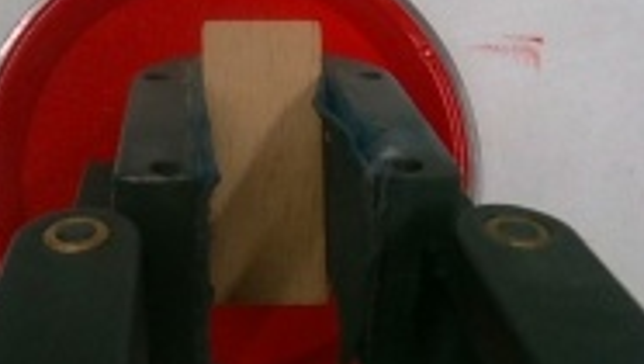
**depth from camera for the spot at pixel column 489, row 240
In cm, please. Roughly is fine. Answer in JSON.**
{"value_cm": 8}

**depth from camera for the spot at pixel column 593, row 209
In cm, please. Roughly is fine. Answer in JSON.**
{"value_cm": 13}

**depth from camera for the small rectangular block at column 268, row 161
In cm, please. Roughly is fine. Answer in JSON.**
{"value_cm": 10}

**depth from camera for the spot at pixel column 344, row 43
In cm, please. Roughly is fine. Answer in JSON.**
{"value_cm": 12}

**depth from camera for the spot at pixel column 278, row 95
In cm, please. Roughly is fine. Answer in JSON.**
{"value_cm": 10}

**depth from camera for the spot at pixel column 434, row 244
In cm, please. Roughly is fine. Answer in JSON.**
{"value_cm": 8}

